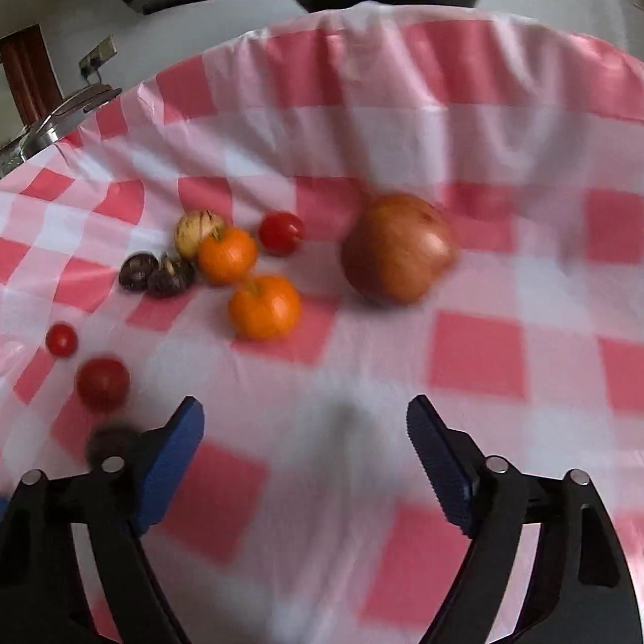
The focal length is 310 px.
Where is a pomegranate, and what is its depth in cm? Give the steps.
Position in the image: (399, 250)
Endpoints: (355, 220), (439, 279)
Apparent size = √((439 - 355)² + (279 - 220)²) = 103 px
Physical size ≈ 5.2 cm
Depth = focal length × physical size / apparent size = 310 × 5.2 / 103 = 15.7 cm
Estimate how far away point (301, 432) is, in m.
0.140
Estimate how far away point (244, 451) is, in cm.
13.8
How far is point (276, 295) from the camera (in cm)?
16.4
